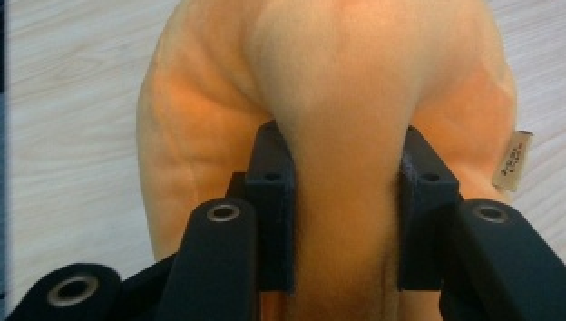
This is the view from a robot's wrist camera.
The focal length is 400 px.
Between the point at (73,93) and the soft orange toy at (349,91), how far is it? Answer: Approximately 23.2 cm.
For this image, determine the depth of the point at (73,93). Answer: Roughly 25.5 cm.
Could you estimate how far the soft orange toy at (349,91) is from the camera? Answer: Looks like 7.9 cm.
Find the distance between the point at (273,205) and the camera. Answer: Roughly 7.9 cm.
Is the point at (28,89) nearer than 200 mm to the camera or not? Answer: Nope
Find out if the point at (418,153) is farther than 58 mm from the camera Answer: Yep
